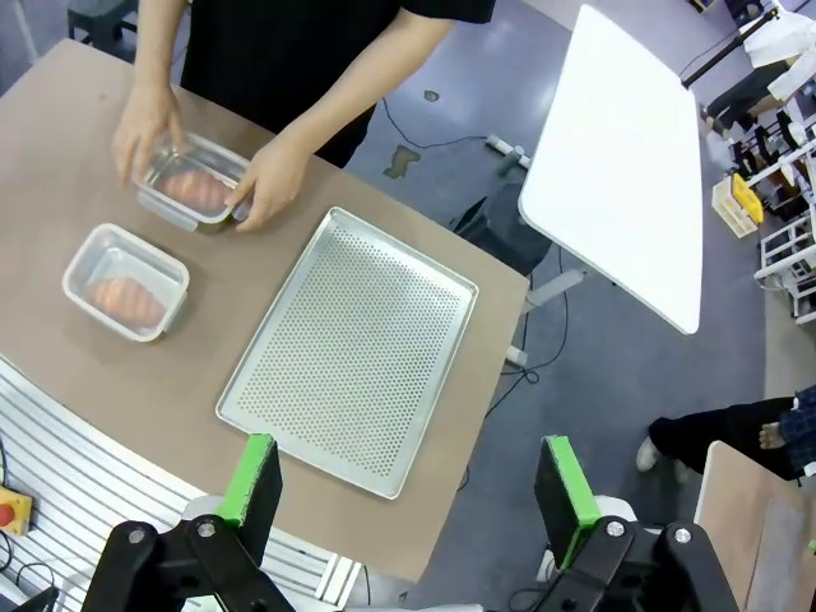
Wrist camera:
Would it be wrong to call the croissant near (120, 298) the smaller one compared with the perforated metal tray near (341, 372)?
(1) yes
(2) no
(2)
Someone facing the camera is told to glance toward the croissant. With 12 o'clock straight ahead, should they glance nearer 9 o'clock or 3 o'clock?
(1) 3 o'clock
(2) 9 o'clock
(1)
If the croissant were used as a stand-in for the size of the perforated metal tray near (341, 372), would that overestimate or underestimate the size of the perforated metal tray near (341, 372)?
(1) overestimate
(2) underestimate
(2)
